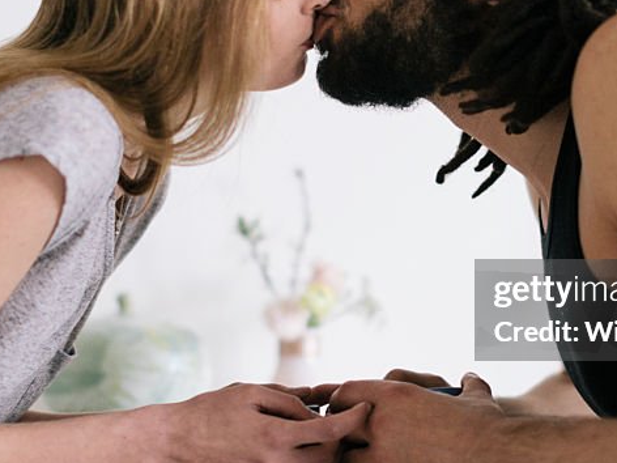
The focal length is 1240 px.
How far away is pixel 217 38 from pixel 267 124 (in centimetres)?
168

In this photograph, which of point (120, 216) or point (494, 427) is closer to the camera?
point (494, 427)

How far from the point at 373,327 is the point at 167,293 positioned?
0.49m

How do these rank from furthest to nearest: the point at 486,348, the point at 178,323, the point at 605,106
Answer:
the point at 178,323, the point at 486,348, the point at 605,106

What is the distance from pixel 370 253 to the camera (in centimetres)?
295

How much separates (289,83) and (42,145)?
1.80ft

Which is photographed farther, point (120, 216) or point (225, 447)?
point (120, 216)

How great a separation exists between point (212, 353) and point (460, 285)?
2.01 ft

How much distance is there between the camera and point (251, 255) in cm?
292

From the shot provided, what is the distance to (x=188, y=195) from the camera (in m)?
2.89

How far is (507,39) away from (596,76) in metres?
0.27

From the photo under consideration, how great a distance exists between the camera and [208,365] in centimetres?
279

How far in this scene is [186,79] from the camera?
1.22m

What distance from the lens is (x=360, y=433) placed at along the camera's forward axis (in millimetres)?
1114

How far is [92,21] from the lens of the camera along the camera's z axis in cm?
122

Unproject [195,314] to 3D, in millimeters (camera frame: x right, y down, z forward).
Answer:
(-263, 193, 2915)

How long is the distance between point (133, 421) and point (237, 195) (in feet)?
6.08

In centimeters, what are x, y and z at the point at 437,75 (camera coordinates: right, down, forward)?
(15, -19, 148)

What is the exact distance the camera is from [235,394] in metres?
1.10

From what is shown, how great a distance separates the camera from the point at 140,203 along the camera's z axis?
139 cm

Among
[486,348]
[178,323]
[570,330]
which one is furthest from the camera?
[178,323]

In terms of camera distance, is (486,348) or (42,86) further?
(486,348)

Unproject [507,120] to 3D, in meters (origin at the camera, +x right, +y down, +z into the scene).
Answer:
(0.22, -0.12, 1.37)
